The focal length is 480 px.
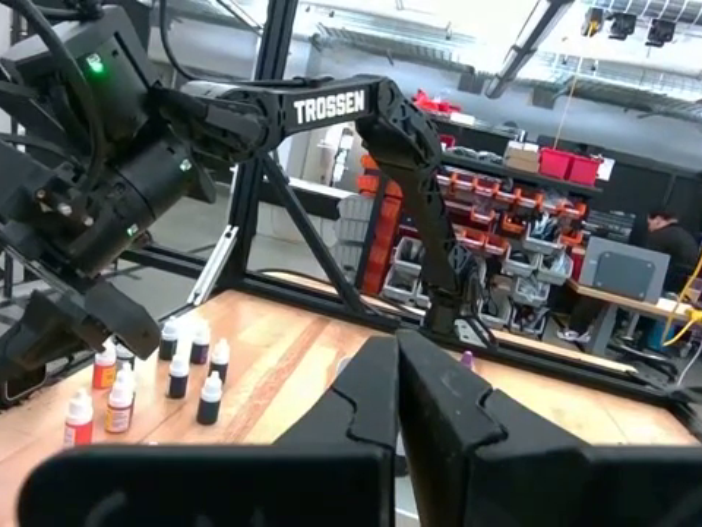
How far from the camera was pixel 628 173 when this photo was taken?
3558 mm

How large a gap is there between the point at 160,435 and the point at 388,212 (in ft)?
6.821

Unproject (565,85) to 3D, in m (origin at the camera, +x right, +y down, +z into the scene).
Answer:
(1.819, -1.508, 4.046)

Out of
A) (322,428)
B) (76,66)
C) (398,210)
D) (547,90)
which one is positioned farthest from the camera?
(547,90)

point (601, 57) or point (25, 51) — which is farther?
point (601, 57)

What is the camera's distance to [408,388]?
3.45 inches

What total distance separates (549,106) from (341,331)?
13.350 ft

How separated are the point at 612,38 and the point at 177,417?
4.094m

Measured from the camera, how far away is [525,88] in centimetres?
416.0

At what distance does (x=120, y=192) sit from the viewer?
310mm

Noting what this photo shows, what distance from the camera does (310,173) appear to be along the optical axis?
3.990 m

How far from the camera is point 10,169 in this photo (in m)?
0.264

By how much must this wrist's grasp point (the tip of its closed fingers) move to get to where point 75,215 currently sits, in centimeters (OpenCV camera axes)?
(-17.6, -4.7, 17.7)

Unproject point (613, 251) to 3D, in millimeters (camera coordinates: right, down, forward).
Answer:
(1140, -54, 2071)

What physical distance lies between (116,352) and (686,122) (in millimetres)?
4642

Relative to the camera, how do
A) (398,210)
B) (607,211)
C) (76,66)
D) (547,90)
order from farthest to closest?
1. (547,90)
2. (607,211)
3. (398,210)
4. (76,66)

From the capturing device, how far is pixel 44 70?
10.75 inches

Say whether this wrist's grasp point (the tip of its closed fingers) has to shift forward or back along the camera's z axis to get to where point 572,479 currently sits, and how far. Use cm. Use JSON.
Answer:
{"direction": "back", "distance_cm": 7.1}

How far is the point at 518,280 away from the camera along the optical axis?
2.113 metres

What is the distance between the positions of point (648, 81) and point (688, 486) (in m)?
4.687

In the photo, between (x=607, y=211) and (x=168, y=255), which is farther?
(x=607, y=211)

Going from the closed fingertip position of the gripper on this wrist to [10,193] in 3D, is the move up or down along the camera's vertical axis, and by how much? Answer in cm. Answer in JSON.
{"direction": "up", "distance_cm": 5.8}

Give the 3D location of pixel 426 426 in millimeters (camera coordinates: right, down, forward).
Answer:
(13, 27, 79)

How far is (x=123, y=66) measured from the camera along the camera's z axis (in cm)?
30.3

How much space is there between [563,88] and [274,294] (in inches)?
161.00

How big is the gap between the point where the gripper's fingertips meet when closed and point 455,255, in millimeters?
624

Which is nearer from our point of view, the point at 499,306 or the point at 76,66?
the point at 76,66
